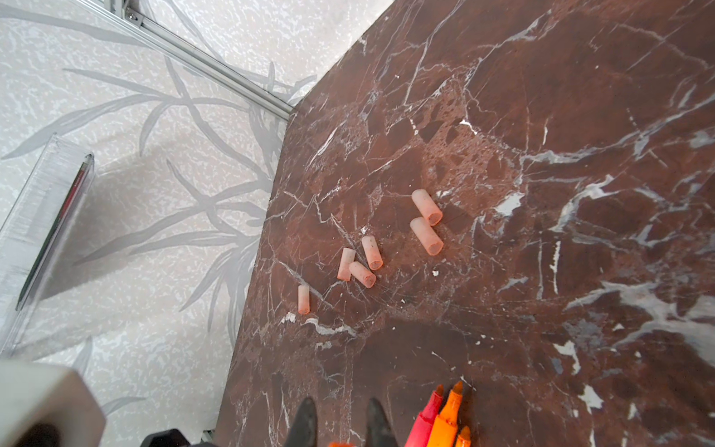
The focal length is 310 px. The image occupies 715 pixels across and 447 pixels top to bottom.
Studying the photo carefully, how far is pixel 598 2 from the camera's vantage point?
0.242 metres

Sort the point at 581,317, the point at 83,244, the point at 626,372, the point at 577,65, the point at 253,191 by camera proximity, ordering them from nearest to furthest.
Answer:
1. the point at 626,372
2. the point at 581,317
3. the point at 577,65
4. the point at 83,244
5. the point at 253,191

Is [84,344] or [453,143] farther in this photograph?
[84,344]

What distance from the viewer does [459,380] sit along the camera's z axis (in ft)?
0.749

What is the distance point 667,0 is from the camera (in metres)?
0.208

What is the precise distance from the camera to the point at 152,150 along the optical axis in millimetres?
625

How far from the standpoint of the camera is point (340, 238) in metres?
0.415

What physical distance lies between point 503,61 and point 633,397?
255 millimetres

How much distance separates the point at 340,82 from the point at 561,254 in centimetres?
48.4

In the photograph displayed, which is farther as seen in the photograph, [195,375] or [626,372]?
[195,375]

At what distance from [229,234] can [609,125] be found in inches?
26.67

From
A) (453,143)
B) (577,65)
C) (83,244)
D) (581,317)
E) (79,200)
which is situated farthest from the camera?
(83,244)

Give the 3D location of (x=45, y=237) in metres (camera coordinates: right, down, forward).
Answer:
(-0.467, 0.019, 0.424)

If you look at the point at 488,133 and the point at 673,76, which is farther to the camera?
the point at 488,133

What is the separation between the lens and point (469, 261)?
0.254 metres

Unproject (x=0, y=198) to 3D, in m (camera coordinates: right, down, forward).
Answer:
(-0.599, -0.040, 0.472)

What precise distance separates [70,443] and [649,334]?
0.235 meters

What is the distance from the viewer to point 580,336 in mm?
183

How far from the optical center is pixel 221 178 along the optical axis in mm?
705

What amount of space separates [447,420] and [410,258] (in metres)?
0.132

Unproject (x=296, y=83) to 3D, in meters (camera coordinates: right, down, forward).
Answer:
(-0.150, -0.315, 0.747)

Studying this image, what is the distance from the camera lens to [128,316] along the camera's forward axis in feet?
1.822

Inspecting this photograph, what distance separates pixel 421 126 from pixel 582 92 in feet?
0.501
